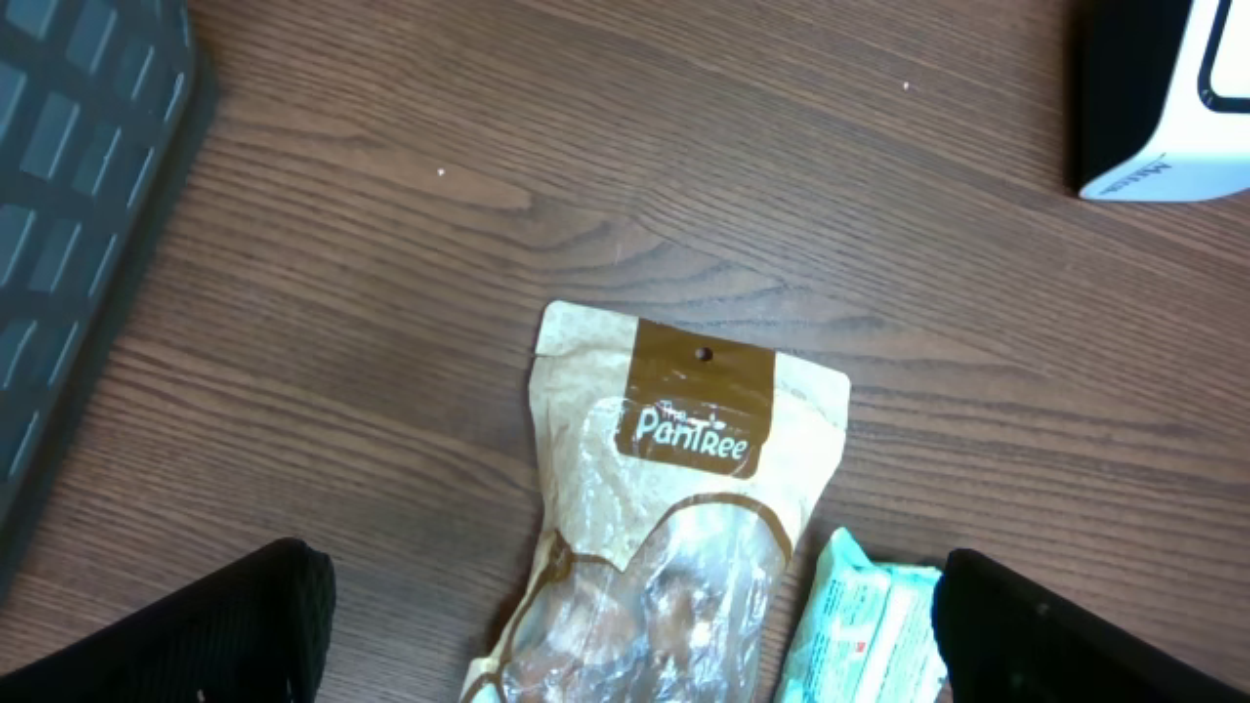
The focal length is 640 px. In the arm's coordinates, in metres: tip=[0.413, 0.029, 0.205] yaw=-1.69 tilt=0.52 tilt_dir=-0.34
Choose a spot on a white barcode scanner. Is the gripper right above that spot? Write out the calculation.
White barcode scanner: pixel (1165, 61)
Where the gripper would land: (574, 451)
Offset right in the picture: about 0.255 m
Offset up in the picture: about 0.172 m
Picture right, in the arm's axes = (cos(yaw), sin(yaw)) = (cos(-1.69), sin(-1.69)) = (-0.119, -0.993)
Picture up, in the arm's axes = (-sin(yaw), cos(yaw)) = (0.993, -0.119)
Move = offset right * picture right + offset up * picture up = 0.255 * (-0.119, -0.993) + 0.172 * (0.993, -0.119) = (0.140, -0.274) m
Target = tip + move = (0.413, 0.029) + (0.140, -0.274) = (0.553, -0.245) m
Length of the move = sqrt(0.140^2 + (-0.274)^2) = 0.308 m
Lined up (within 0.02 m)? 0.308 >= 0.02, so no
